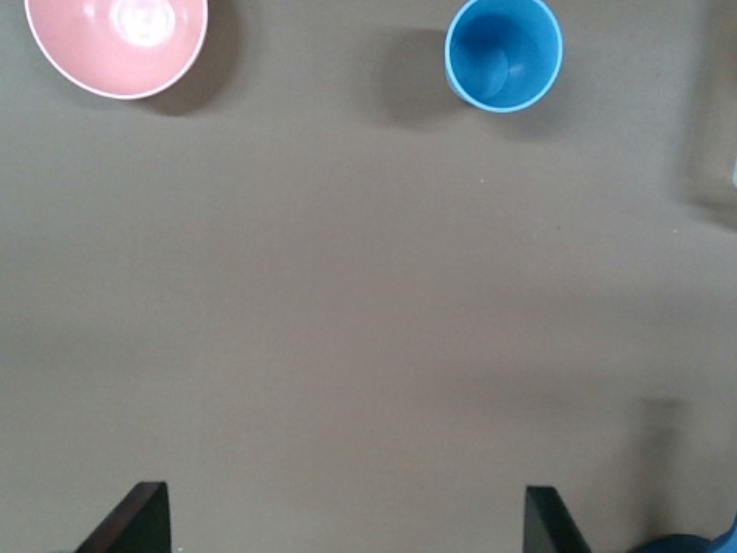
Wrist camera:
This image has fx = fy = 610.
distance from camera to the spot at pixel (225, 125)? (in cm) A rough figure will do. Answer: 54 cm
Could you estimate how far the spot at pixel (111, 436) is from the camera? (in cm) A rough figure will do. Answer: 60 cm
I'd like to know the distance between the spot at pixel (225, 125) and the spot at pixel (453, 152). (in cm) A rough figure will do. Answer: 20 cm
